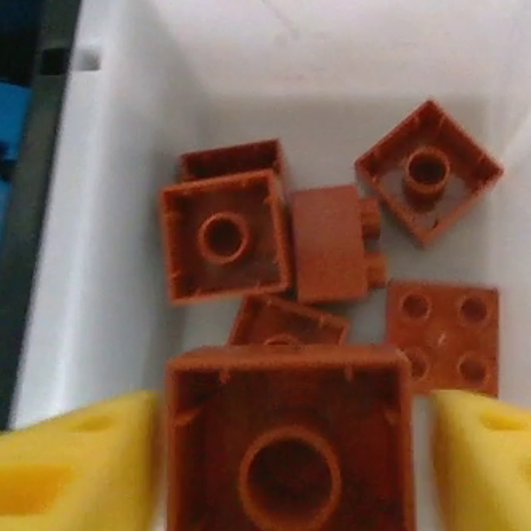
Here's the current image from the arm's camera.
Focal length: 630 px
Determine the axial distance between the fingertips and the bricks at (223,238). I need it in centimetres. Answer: 8.2 centimetres
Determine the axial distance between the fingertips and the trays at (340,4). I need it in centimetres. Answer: 9.9 centimetres
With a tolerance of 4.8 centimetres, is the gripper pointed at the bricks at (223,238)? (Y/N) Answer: Y
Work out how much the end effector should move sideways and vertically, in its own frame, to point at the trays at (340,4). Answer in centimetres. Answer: right by 1.2 centimetres / up by 4.3 centimetres
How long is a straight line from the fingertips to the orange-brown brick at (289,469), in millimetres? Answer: 8 millimetres
